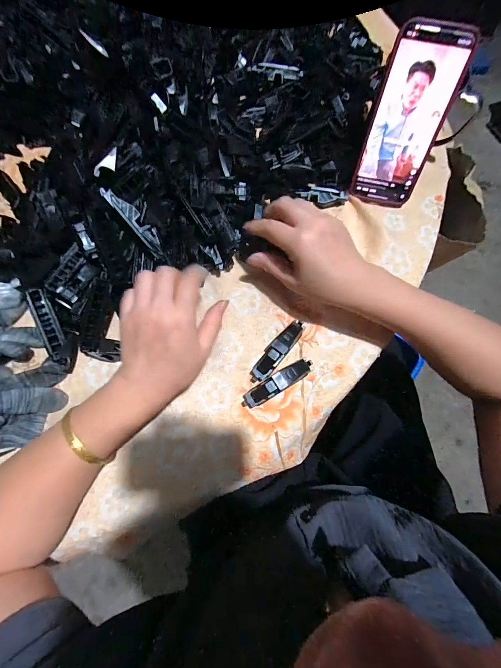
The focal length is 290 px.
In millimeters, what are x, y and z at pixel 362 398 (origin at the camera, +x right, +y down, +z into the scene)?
(169, 98, 438)

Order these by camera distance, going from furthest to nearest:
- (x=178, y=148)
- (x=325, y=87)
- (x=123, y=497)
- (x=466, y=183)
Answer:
(x=466, y=183)
(x=325, y=87)
(x=178, y=148)
(x=123, y=497)

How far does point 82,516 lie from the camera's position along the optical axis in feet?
0.895

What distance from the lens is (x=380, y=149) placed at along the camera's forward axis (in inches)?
13.36

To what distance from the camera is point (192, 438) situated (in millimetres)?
294

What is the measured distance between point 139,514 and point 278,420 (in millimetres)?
158

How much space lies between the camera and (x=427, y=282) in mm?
1222

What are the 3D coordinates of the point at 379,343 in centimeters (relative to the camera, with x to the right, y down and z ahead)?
(14.5, 1.1, 32.6)

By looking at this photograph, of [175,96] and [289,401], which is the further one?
[175,96]

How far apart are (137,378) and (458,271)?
131.7cm

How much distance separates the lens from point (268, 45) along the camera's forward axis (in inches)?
16.01

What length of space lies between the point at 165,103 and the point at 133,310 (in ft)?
0.928

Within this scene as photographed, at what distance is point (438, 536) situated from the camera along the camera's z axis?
0.241 m

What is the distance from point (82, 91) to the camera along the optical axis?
0.359 m

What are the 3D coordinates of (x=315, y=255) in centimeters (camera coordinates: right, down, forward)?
(6.0, -7.1, 26.3)

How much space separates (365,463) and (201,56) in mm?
613

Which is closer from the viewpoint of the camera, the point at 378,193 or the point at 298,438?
the point at 298,438

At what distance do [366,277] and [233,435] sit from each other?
20.4 cm

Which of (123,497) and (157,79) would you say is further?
(157,79)

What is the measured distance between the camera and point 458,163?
0.595 metres

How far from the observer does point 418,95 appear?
304 millimetres

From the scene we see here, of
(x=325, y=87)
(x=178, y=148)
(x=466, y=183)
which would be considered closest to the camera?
(x=178, y=148)

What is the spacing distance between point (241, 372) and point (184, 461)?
0.105m
